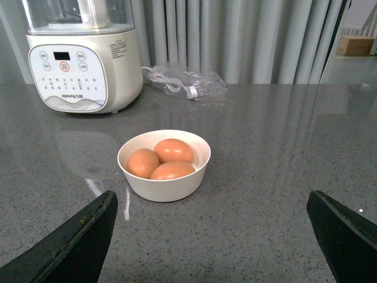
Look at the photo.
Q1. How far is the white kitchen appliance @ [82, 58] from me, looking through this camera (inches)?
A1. 17 in.

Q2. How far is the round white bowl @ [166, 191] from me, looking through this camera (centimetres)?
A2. 26 cm.

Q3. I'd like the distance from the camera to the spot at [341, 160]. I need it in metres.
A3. 0.36 m.

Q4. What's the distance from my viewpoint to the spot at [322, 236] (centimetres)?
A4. 9 cm.

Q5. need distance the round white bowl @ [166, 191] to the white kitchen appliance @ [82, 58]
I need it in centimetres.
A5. 31 cm.

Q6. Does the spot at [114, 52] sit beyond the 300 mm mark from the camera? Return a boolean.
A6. True

